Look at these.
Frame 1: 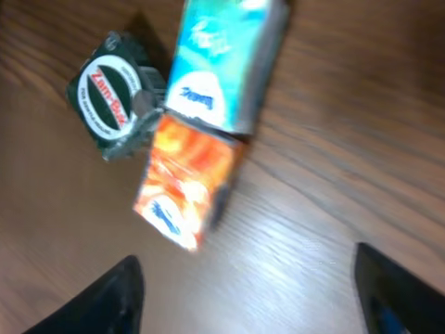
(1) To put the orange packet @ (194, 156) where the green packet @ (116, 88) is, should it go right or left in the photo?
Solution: left
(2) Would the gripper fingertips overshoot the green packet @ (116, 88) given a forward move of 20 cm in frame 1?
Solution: yes
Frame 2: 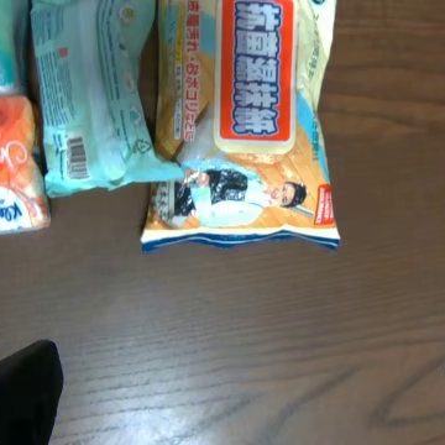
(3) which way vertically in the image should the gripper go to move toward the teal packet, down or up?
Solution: up
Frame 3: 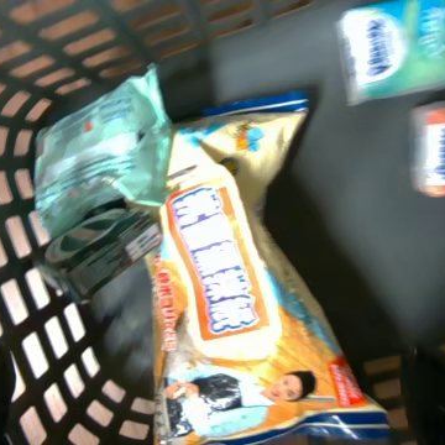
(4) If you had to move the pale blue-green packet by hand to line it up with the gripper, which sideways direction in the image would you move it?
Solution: right
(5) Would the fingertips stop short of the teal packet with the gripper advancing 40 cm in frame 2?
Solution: no
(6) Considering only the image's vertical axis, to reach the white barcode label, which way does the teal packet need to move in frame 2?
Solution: down
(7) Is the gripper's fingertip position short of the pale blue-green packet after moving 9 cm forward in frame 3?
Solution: yes
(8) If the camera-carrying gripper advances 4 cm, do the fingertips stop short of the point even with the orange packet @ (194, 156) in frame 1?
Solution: yes
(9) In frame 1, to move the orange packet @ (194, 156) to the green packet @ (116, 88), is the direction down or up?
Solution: up
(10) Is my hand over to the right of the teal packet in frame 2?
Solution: yes
